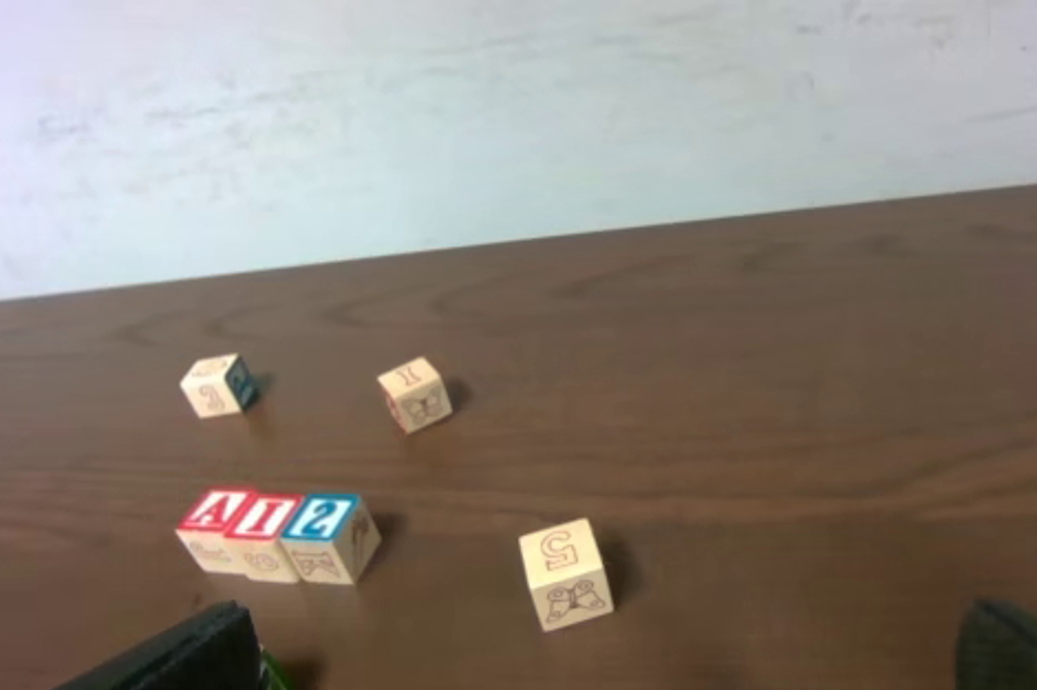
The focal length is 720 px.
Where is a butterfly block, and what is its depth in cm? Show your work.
Location: (413, 386)
Endpoints: (402, 364), (429, 425)
Apparent size = sqrt((429 - 402)^2 + (425 - 364)^2) = 67 px
True size: about 3.9 cm
Depth = focal length * true size / apparent size = 720 * 3.9 / 67 = 41.9 cm
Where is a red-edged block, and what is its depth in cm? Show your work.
Location: (252, 538)
Endpoints: (260, 578), (264, 494)
Apparent size = sqrt((264 - 260)^2 + (578 - 494)^2) = 84 px
True size: about 4.0 cm
Depth = focal length * true size / apparent size = 720 * 4.0 / 84 = 34.3 cm
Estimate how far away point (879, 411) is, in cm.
37.5
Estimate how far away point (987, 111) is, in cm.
54.8
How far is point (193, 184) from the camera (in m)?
0.674
